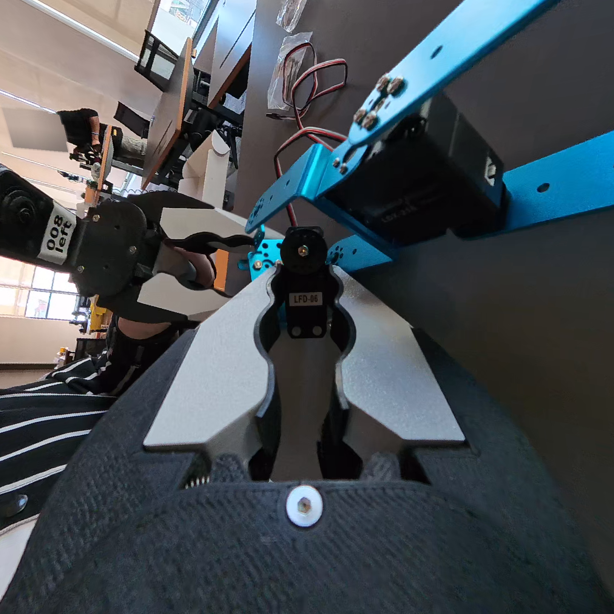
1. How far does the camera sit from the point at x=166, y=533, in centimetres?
4.9 cm
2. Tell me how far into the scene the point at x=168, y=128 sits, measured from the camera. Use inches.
88.9 in
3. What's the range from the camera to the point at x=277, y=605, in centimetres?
4.2 cm
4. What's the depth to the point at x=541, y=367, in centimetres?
10.3 cm
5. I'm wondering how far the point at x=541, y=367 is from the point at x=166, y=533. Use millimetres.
115 mm
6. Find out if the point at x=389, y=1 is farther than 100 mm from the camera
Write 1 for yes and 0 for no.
1
